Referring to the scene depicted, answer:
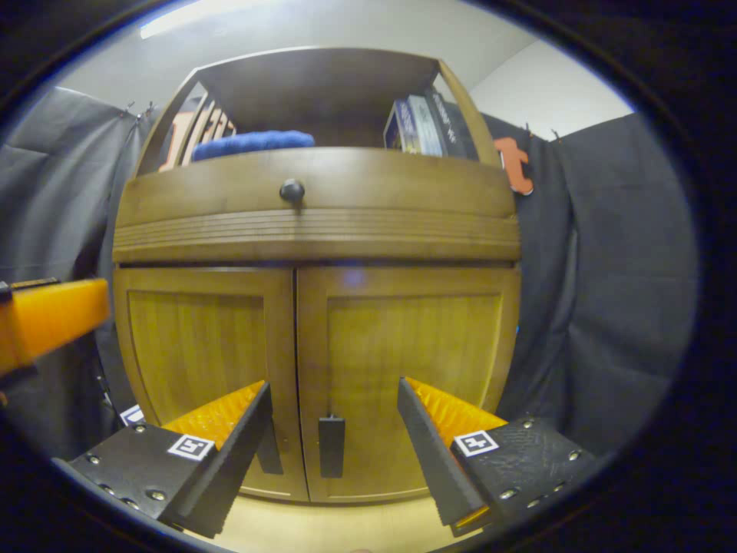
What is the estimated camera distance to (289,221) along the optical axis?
224 millimetres

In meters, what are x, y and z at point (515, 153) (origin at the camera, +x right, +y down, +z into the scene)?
(0.696, -0.624, 0.846)

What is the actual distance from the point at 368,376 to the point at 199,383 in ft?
0.639

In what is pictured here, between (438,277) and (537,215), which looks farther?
(537,215)

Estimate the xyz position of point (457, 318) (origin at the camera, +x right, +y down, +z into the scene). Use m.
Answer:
(0.098, 0.050, 0.251)

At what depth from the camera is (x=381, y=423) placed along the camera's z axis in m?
0.238

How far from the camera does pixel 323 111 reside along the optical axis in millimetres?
571

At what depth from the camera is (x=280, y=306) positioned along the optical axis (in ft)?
0.729

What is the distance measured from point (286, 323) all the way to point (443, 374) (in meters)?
0.182

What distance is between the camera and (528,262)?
85.6 centimetres

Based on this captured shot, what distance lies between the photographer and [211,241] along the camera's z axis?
0.685 ft

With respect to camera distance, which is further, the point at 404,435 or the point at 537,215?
the point at 537,215

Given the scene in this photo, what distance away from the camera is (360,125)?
618mm

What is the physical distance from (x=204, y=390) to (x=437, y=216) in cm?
34.3

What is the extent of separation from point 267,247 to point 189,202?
11.9 cm

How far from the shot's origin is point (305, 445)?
0.224m

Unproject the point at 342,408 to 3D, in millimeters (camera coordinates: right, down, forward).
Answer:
(-23, 163, 231)

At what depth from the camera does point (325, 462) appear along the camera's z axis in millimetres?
210

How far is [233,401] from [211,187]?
241mm

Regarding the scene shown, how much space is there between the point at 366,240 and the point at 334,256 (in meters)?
0.036

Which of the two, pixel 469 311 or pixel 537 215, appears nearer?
pixel 469 311
